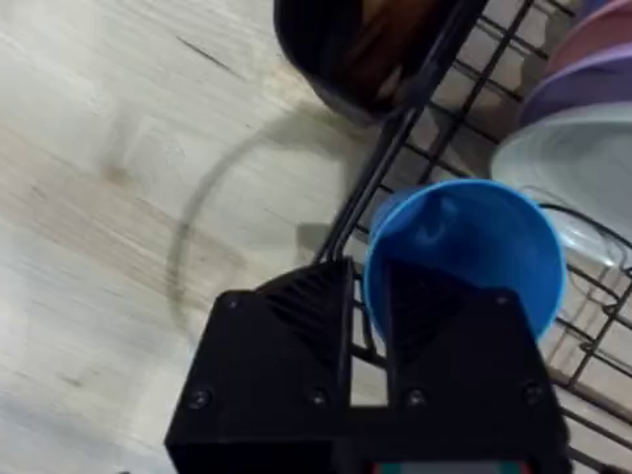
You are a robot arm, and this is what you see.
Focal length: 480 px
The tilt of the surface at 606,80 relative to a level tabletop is 65°.
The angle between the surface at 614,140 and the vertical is 16°.
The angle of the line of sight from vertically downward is 10°.
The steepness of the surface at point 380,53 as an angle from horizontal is 28°.
